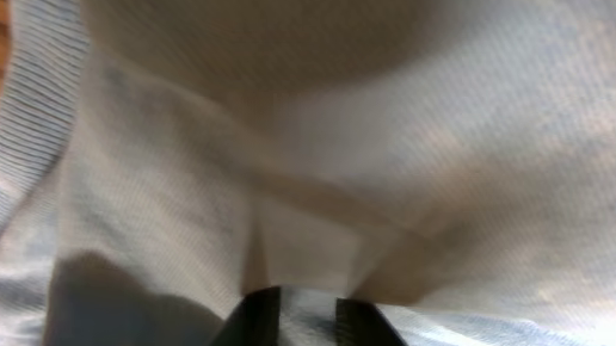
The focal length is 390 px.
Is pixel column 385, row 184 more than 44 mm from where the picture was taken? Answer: Yes
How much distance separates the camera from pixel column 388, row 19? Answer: 59 mm
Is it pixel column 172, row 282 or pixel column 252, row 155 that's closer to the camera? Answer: Pixel column 252, row 155
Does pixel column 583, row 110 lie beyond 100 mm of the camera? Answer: No
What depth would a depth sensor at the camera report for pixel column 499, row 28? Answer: 58 mm
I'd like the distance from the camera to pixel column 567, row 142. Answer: 69 mm
